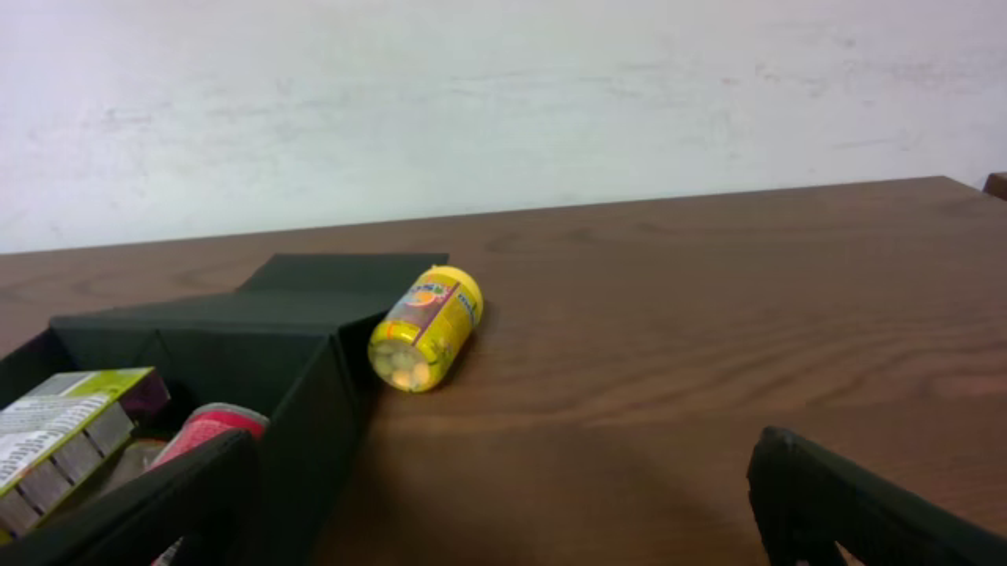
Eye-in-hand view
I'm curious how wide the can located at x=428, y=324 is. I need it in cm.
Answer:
5.3
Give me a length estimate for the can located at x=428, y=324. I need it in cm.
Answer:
9.8
